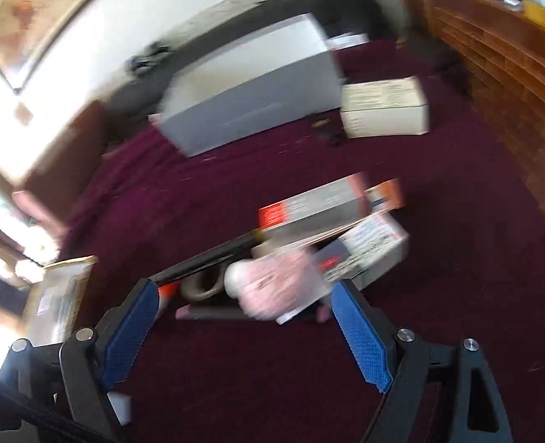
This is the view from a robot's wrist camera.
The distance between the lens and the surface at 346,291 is 10.2 centimeters.
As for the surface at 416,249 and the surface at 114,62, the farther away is the surface at 114,62.
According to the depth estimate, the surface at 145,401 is 19.5 centimeters from the camera.
